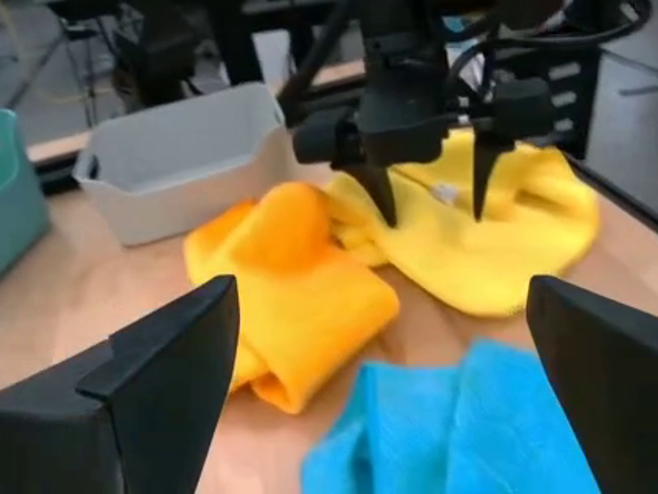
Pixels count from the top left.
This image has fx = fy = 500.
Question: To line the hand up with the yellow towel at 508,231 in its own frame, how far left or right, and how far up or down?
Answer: 0.124 meters right and 0.092 meters down

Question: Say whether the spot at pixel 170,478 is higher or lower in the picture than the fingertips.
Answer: lower

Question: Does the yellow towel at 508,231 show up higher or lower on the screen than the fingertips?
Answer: higher

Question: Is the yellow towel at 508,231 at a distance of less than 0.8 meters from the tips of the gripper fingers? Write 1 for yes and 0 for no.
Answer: 1

